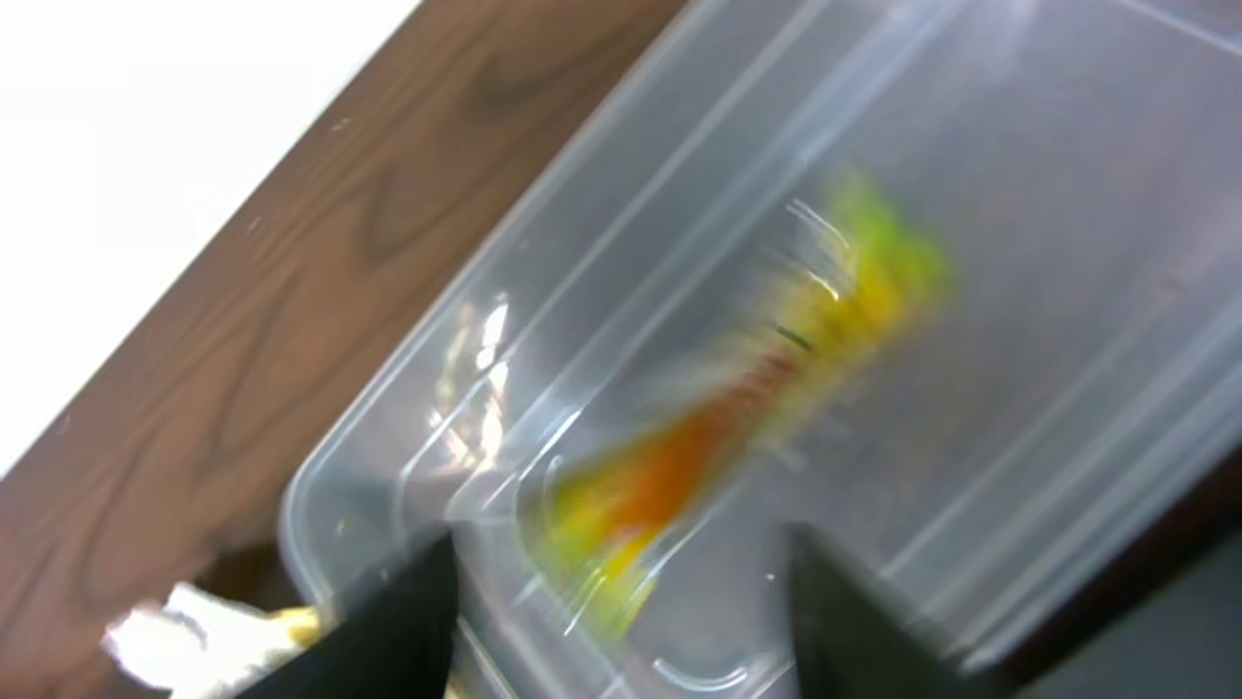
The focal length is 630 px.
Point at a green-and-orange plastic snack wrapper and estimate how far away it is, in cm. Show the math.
Pixel: (860, 284)
Edge pixels: (559, 589), (903, 222)
Size in pixels = √((903 - 559)² + (589 - 222)²) = 503 px
True size ≈ 17.8 cm
Depth = focal length × true size / size in pixels = 630 × 17.8 / 503 = 22.3 cm
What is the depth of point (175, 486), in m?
0.314
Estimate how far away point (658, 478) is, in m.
0.227
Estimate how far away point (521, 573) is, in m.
0.236
